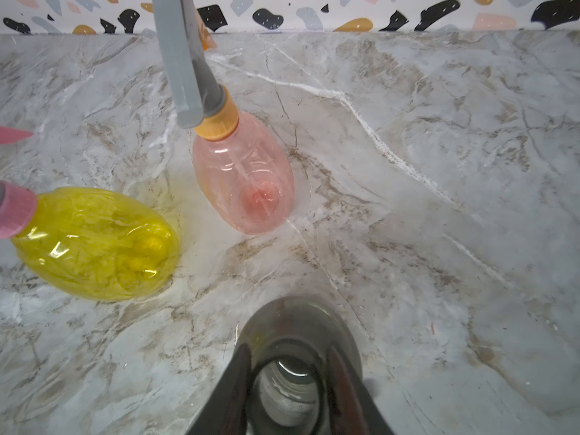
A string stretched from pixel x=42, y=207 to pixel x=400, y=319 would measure 11.1 inches.
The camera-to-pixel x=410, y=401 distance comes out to 7.9 inches.
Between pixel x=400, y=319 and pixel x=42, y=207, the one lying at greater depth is pixel x=400, y=319.
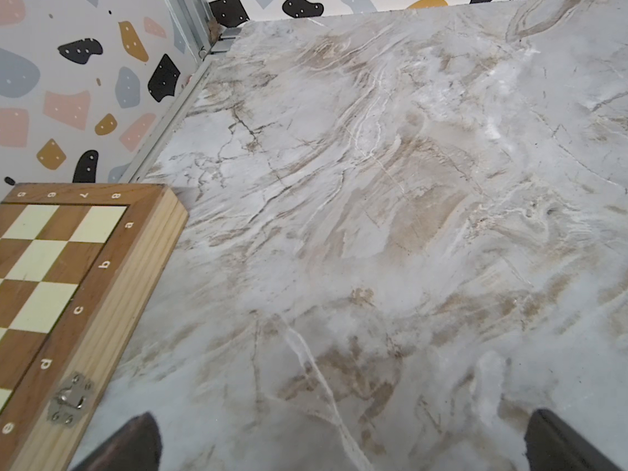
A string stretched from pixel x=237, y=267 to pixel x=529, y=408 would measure 6.5 inches.
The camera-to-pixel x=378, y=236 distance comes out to 8.7 inches.
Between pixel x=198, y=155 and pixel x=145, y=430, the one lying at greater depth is pixel x=198, y=155.
